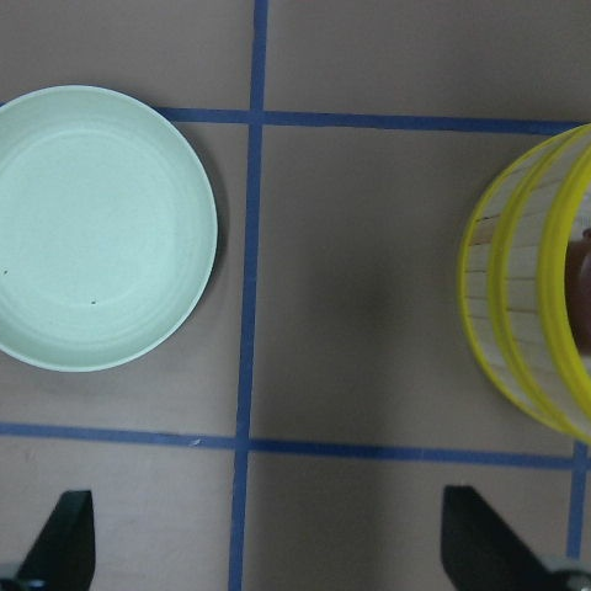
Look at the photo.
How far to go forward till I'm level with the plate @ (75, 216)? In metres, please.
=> 0.270 metres more.
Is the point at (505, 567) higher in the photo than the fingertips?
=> No.
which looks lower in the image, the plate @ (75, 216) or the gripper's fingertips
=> In the image, the gripper's fingertips appear lower than the plate @ (75, 216).
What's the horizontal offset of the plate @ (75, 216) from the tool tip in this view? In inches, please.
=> 4.7 inches left.
